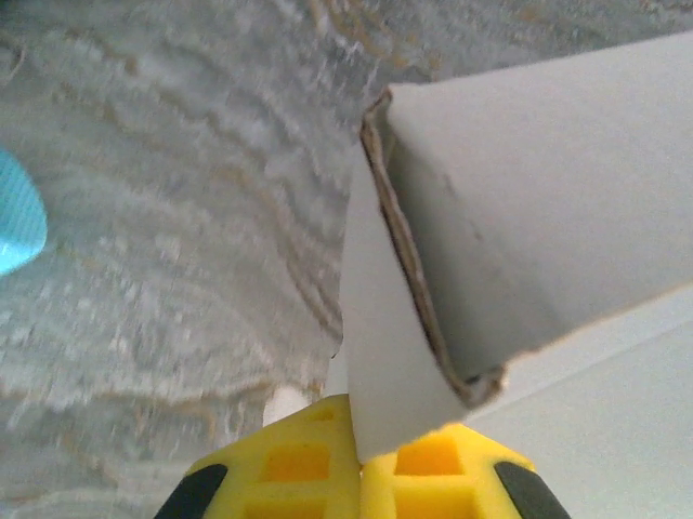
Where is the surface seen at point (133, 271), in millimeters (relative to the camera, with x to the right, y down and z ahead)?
(-78, 4, 150)

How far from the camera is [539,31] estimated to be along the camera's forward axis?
0.588 feet

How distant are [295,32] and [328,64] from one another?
0.017m

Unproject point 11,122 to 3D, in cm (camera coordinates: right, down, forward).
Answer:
(-11.5, -4.6, 14.1)

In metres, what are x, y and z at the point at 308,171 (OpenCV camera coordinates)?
(-0.017, -0.034, 0.162)

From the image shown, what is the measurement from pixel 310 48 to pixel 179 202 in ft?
0.250

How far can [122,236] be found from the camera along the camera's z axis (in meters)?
0.149

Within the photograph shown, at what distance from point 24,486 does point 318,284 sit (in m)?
0.123

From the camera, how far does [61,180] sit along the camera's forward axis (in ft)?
0.475

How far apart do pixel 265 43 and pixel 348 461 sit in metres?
0.149

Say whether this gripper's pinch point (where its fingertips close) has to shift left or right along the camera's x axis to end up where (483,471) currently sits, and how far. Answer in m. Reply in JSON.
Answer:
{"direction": "right", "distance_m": 0.017}

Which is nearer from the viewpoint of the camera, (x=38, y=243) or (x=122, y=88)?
(x=38, y=243)

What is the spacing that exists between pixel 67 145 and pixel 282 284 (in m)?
0.088

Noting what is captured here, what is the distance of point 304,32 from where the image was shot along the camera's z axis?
160 mm

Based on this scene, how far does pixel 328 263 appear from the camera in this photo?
164 mm

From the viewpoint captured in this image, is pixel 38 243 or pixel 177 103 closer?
pixel 38 243

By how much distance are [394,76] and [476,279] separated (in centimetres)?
14.0

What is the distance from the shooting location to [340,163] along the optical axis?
164 millimetres

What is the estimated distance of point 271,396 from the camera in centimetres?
16.1

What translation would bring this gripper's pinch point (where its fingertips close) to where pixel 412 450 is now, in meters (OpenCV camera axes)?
(0.009, -0.003, -0.023)

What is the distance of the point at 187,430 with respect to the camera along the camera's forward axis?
0.509 feet

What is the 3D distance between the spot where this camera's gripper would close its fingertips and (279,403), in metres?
0.077

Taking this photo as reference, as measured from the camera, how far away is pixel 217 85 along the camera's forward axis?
0.154 metres

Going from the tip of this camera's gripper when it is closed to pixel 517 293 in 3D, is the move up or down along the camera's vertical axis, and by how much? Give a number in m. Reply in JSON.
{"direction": "up", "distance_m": 0.031}
